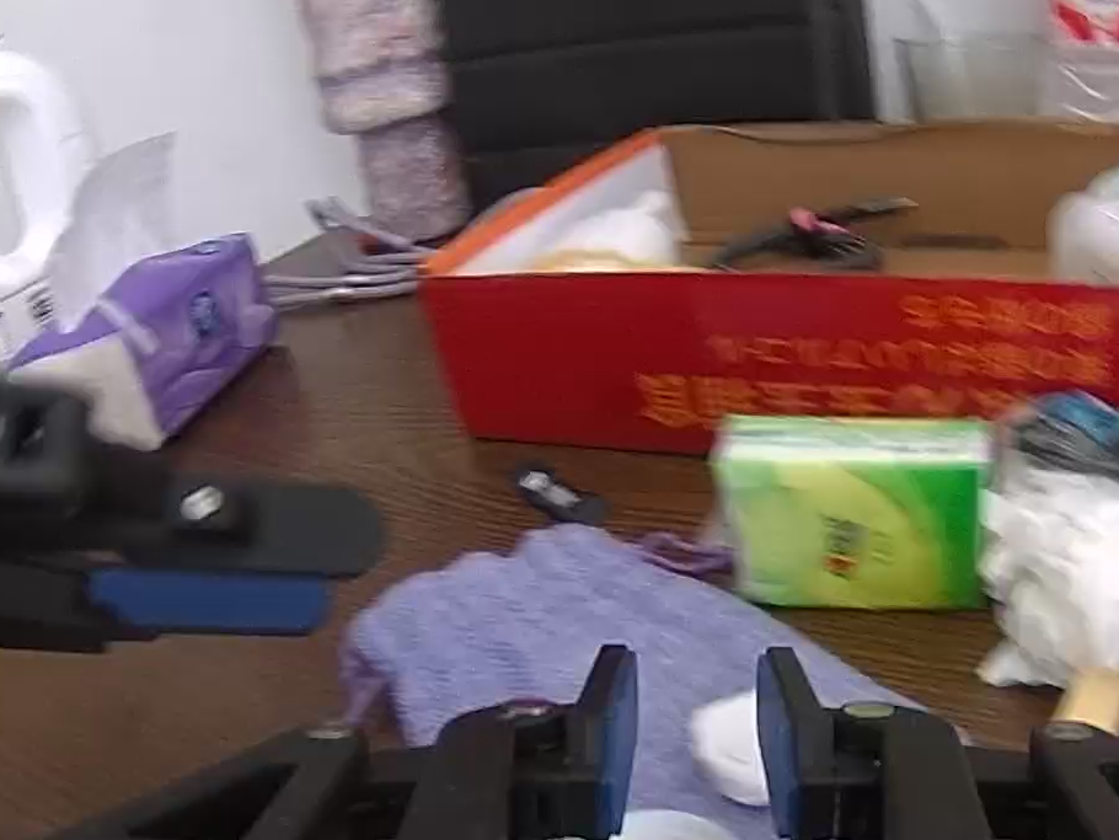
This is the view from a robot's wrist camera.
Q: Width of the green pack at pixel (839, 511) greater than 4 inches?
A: nope
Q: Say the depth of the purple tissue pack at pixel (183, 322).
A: 16.1 inches
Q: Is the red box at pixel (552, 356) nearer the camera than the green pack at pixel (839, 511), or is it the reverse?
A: the green pack
